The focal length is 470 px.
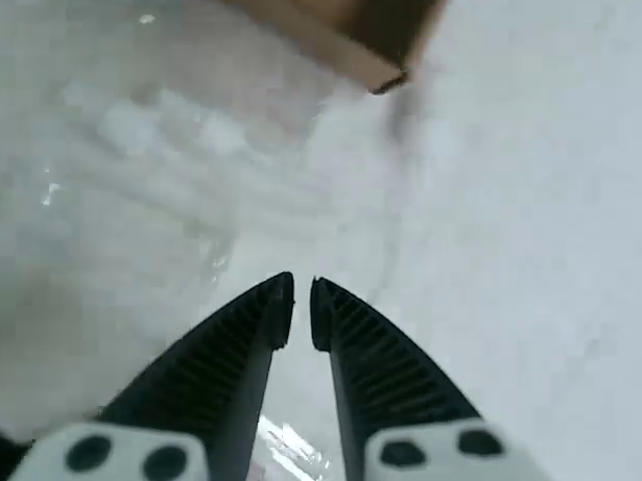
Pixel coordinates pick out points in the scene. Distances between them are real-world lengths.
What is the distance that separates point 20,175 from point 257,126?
11.4cm

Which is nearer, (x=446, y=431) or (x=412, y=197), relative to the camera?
(x=446, y=431)

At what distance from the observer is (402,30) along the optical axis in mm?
241

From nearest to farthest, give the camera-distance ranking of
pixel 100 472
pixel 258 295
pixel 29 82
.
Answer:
pixel 100 472
pixel 258 295
pixel 29 82

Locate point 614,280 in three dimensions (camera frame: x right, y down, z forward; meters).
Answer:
(0.176, 0.024, 0.281)

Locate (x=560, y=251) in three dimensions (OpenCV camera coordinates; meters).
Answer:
(0.140, 0.007, 0.275)

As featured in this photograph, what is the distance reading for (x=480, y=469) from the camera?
0.07 m

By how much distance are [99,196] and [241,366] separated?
165 millimetres

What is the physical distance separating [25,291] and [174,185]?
8.8 centimetres

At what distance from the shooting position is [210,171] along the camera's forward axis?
236 mm

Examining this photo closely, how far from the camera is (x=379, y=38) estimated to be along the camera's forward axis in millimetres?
242

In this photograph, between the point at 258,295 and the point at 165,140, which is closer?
the point at 258,295

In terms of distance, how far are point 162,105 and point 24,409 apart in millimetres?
166

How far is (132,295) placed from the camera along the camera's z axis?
23.9 centimetres

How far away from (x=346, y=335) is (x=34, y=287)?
0.614 feet

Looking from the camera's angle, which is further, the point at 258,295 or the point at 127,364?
the point at 127,364

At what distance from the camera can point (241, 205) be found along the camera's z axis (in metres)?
0.24

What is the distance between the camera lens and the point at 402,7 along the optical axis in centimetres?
24.3

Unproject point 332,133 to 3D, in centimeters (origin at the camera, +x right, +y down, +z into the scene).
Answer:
(0.6, -5.7, 24.7)

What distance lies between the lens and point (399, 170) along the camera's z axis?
0.26 metres

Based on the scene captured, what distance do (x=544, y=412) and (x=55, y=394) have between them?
0.27 m

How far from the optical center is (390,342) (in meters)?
0.11

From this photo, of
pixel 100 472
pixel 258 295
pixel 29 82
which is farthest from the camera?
pixel 29 82
